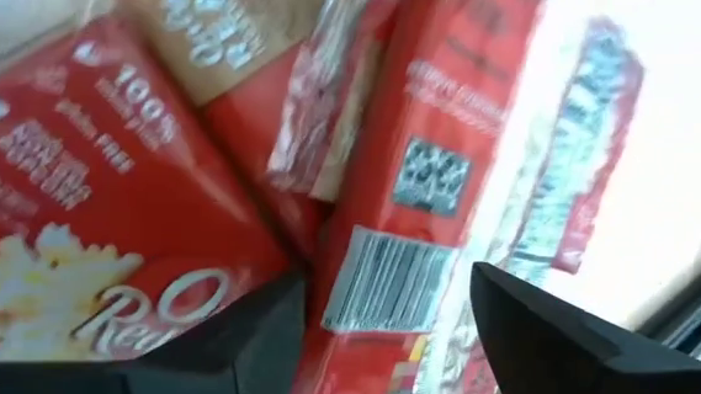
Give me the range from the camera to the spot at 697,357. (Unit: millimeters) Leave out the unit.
381
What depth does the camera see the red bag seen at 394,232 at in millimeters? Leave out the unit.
107
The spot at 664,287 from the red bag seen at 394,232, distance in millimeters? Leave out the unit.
351
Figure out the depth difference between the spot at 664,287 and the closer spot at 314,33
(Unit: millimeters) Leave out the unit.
229
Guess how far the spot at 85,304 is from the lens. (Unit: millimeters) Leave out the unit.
87
